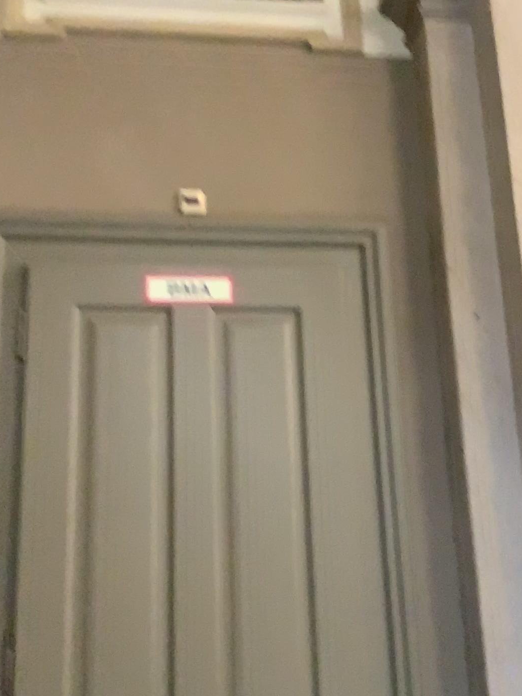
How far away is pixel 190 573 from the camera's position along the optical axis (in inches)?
96.0

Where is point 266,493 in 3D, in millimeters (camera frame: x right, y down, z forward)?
(16, 459, 2530)

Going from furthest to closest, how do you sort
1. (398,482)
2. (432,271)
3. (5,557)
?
(432,271) > (398,482) > (5,557)

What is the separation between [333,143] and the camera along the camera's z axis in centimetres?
306

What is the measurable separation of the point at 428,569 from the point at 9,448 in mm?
1380

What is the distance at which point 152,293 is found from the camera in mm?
2681

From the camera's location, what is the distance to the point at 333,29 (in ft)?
10.4

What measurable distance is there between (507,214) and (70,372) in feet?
4.98

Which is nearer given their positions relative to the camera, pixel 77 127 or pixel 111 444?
pixel 111 444

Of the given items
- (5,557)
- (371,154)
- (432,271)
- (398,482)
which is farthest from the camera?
(371,154)

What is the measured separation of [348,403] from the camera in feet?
8.64

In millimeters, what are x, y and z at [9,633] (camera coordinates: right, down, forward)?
(-729, 828, 2338)

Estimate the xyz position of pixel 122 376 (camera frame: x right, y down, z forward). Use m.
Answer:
(-0.44, 0.09, 2.60)

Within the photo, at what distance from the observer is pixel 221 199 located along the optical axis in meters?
2.92

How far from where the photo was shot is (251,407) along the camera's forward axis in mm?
2614

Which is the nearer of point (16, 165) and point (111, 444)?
point (111, 444)

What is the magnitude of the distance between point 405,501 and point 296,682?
656 mm

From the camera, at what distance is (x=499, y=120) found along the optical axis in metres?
2.80

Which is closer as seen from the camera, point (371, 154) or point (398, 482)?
point (398, 482)

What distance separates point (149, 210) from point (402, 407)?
111 cm

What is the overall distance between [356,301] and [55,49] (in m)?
1.46

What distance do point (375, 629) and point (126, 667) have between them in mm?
761

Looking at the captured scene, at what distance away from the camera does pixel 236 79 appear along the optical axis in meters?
3.09
